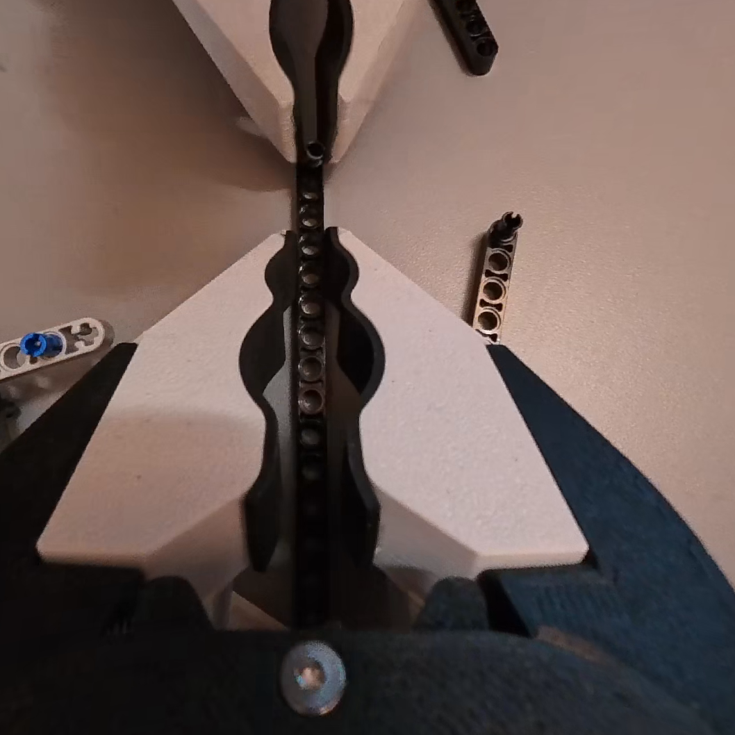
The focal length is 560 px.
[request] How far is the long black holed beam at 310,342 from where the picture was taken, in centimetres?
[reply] 14.5 cm
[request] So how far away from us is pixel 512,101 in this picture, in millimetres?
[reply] 160 mm
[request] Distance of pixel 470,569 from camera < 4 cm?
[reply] Nope
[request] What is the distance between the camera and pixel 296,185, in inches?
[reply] 5.8 in
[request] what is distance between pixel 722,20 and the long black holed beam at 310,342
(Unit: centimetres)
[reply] 15.8 cm
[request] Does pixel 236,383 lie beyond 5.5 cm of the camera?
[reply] Yep
